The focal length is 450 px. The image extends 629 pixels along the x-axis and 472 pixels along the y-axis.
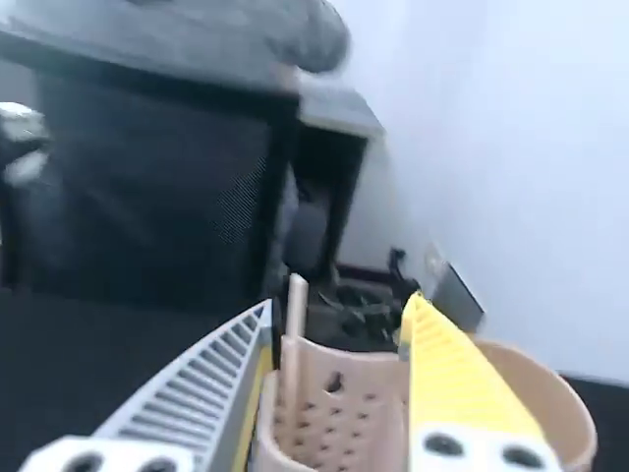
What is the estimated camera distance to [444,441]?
76 mm

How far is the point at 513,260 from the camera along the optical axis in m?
1.08

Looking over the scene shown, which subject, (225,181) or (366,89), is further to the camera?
(366,89)

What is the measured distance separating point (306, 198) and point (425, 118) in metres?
0.47

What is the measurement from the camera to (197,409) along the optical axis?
88mm

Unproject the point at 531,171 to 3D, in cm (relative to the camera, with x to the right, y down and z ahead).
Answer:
(54.0, -14.1, 106.5)

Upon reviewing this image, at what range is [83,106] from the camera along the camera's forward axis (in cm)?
54.3

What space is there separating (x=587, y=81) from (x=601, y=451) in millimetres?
779

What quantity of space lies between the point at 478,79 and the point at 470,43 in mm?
104

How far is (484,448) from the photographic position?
2.90 inches

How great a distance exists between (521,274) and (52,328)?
96.9 centimetres

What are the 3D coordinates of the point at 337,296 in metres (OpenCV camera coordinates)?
(0.117, 0.227, 1.545)

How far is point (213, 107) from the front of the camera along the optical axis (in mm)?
527

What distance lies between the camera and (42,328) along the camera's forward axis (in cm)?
42.9

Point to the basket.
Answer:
(334, 414)

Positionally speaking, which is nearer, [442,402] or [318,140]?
[442,402]

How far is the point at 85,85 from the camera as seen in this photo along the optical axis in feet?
1.73

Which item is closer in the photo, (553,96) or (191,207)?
(191,207)

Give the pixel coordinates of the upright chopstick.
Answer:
(296,315)
